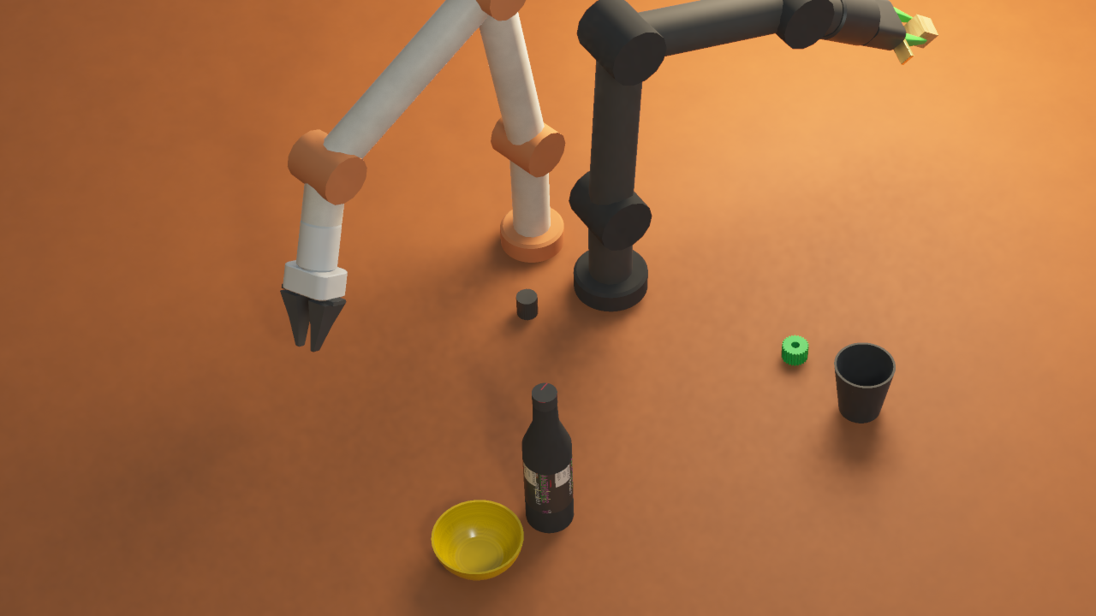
I'd like the distance from the camera to point <79, 204>. (Unit: centimeters) No need to be exact. Say it as you would aloud.
Answer:
Two hundred ninety-eight centimetres.
I want to know how far the bottle at <547, 464> is from the gear at <795, 350>. (Unit: centimeters) No need to be exact. Say it as you would aloud.
Answer:
Forty-four centimetres.
I'd like the distance from the camera to the bowl at <477, 539>. (Unit: centimeters) No need to be exact. Say it as you would aloud.
Answer:
Two hundred fifty-four centimetres.
